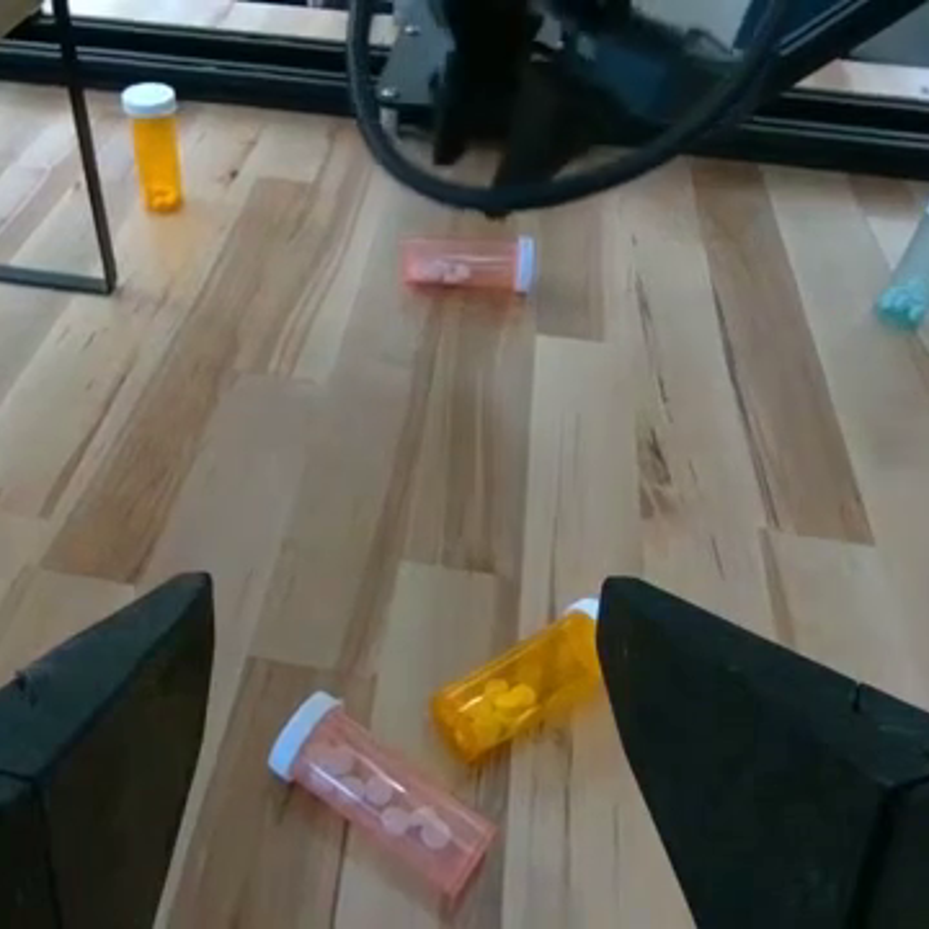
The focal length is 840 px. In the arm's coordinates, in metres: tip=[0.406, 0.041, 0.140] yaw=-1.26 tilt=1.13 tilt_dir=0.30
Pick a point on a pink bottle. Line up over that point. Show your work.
Pink bottle: at (380, 783)
Spot straight below the gripper: below the picture
Offset right in the picture ≈ 0.001 m
Offset up in the picture ≈ 0.040 m
Picture right, in the arm's axes = (cos(yaw), sin(yaw)) = (cos(-1.26), sin(-1.26)) = (0.306, -0.952)
Picture up, in the arm's axes = (-sin(yaw), cos(yaw)) = (0.952, 0.306)
Move = offset right * picture right + offset up * picture up = 0.001 * (0.306, -0.952) + 0.040 * (0.952, 0.306) = (0.038, 0.011) m
Target = tip + move = (0.406, 0.041) + (0.038, 0.011) = (0.444, 0.052) m
Distance to move = sqrt(0.038^2 + 0.011^2) = 0.040 m
Already lined up (within 0.02 m)? 0.040 >= 0.02, so no
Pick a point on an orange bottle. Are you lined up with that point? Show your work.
Orange bottle: at (519, 685)
Spot straight below the gripper: below the picture
Offset right in the picture ≈ 0.047 m
Offset up in the picture ≈ 0.073 m
Picture right, in the arm's axes = (cos(yaw), sin(yaw)) = (cos(-1.26), sin(-1.26)) = (0.306, -0.952)
Picture up, in the arm's axes = (-sin(yaw), cos(yaw)) = (0.952, 0.306)
Move = offset right * picture right + offset up * picture up = 0.047 * (0.306, -0.952) + 0.073 * (0.952, 0.306) = (0.084, -0.022) m
Target = tip + move = (0.406, 0.041) + (0.084, -0.022) = (0.490, 0.019) m
Distance to move = sqrt(0.084^2 + (-0.022)^2) = 0.087 m
Lined up (within 0.02 m)? 0.087 >= 0.02, so no
